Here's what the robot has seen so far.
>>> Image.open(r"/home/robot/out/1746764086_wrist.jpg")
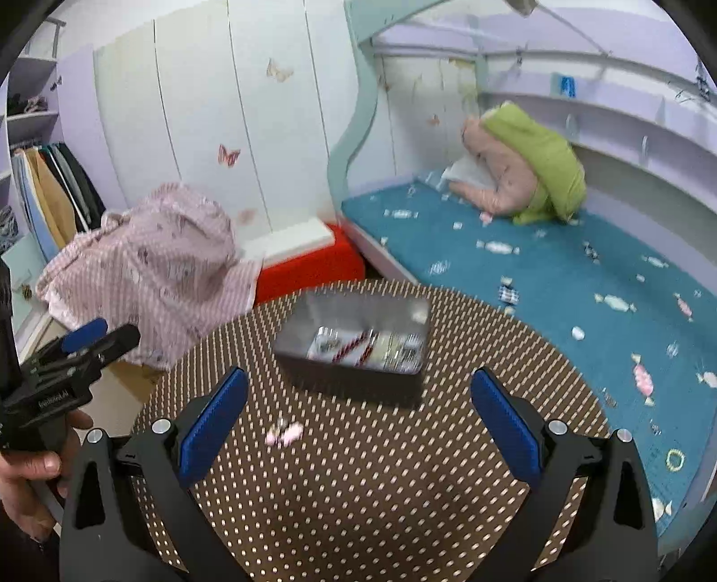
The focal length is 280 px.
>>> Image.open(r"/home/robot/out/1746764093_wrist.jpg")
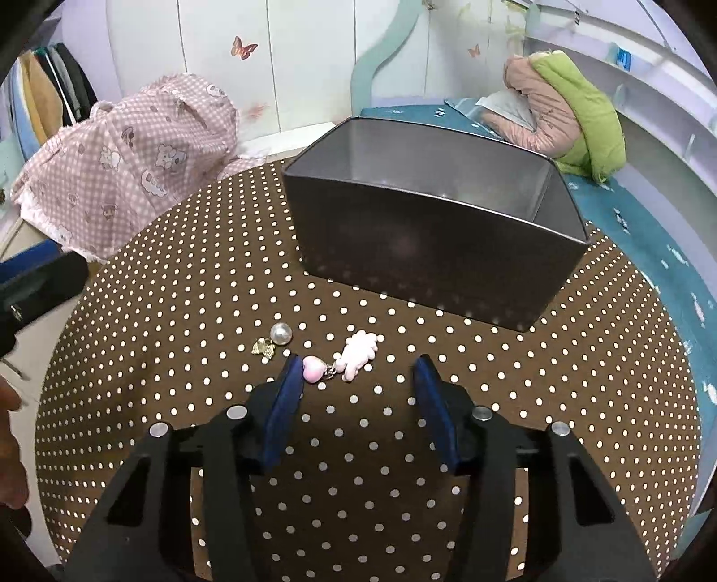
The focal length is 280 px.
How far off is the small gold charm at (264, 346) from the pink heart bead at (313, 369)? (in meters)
0.03
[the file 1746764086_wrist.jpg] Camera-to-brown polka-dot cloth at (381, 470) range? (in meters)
0.21
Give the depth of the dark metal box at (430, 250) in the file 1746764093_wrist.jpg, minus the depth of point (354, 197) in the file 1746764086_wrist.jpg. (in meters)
-1.42
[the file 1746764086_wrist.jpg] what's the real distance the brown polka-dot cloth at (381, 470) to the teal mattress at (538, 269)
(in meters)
0.89
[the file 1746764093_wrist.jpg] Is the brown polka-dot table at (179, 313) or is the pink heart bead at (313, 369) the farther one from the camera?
brown polka-dot table
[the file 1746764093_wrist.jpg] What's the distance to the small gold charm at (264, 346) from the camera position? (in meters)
0.14
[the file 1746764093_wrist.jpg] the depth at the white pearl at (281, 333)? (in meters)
0.14
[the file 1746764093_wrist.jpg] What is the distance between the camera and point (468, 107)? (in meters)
1.17
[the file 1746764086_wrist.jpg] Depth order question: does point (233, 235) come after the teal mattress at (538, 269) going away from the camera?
Yes.
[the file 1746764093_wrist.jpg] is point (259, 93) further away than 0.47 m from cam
Yes.
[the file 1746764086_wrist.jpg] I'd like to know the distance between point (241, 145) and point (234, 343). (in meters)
1.22
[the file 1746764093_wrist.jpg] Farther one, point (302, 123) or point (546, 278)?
point (302, 123)
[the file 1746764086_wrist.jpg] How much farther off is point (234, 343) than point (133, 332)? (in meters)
0.22
